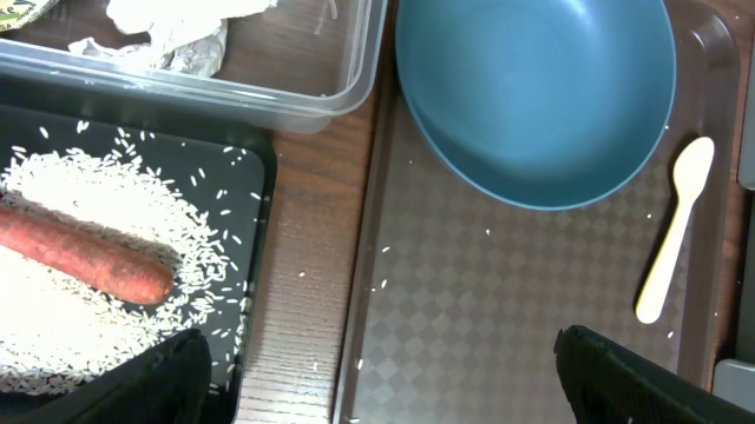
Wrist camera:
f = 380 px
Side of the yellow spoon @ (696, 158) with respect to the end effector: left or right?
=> Right.
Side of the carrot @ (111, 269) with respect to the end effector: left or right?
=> Left.
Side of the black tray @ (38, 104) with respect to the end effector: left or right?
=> Left.
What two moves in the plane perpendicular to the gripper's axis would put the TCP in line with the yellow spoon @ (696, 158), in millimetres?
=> Right by 264 mm / down by 26 mm.
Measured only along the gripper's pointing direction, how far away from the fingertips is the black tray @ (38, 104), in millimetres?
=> 159 mm.
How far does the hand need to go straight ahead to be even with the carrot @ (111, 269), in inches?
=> 4.1 in.
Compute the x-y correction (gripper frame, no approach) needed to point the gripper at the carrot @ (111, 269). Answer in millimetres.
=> Left by 149 mm / down by 49 mm.
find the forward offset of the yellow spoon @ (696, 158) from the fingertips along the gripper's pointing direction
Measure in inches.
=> 9.2 in.
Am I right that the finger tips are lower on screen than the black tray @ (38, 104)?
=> Yes.
